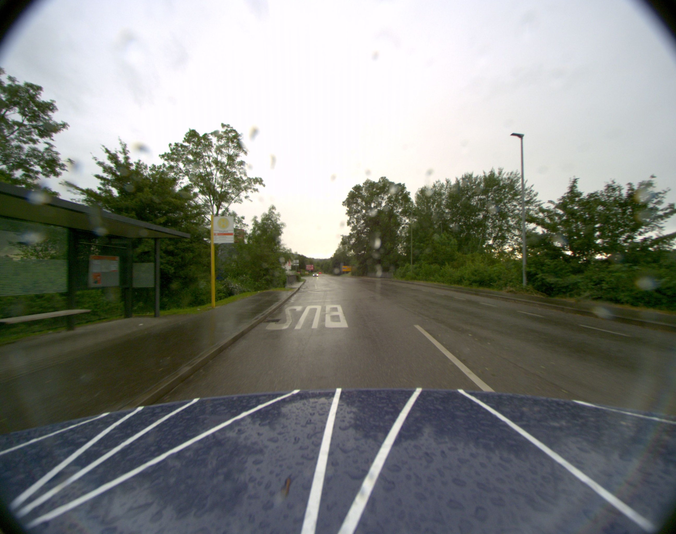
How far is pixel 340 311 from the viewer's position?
30.8ft

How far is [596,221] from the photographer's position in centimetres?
1008

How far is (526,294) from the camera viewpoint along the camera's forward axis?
11.5 meters

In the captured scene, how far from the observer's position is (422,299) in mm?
12306

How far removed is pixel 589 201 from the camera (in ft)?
33.2

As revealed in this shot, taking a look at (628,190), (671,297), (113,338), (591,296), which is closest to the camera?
(113,338)

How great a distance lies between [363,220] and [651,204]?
4421 centimetres

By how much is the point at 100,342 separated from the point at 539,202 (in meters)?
40.6

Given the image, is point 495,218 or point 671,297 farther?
point 495,218

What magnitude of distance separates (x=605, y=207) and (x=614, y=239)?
155 cm

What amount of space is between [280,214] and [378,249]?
96.8 ft

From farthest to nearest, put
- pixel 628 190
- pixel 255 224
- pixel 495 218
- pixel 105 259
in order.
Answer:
pixel 495 218
pixel 255 224
pixel 628 190
pixel 105 259

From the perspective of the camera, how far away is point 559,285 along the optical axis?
10.3 metres

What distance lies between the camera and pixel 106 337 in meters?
5.38

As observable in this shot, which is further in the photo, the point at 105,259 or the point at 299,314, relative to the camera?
the point at 299,314

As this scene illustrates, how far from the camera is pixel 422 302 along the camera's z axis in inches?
455

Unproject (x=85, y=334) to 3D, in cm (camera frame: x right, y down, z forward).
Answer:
(-594, 152, 557)

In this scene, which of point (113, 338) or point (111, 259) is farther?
point (111, 259)

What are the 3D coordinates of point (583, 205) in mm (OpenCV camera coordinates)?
(10545, -2787, 10238)

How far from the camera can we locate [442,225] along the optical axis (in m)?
41.7

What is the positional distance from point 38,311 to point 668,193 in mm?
21877

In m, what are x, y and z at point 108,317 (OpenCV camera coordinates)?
(-7.82, 1.62, 8.03)

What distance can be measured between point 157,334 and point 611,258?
56.3ft
